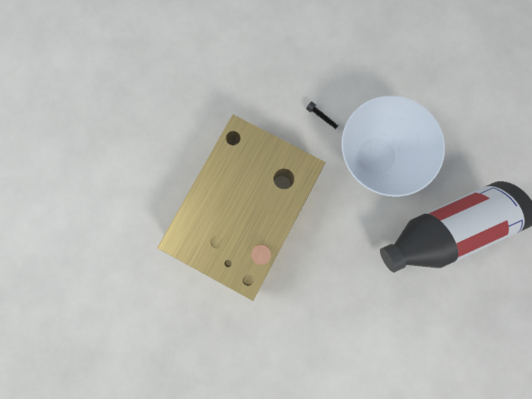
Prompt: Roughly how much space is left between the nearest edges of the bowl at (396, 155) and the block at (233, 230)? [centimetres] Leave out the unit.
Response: 2.0

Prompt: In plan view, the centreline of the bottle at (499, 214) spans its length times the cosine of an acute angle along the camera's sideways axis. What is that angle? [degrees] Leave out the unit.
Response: 24

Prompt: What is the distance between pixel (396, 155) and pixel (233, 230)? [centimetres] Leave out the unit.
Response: 23.1

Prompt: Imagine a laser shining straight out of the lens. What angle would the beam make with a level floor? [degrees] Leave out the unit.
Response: 84

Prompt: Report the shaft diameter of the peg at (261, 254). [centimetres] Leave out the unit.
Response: 2.1

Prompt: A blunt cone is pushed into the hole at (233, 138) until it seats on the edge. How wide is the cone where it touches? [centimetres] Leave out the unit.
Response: 1.7

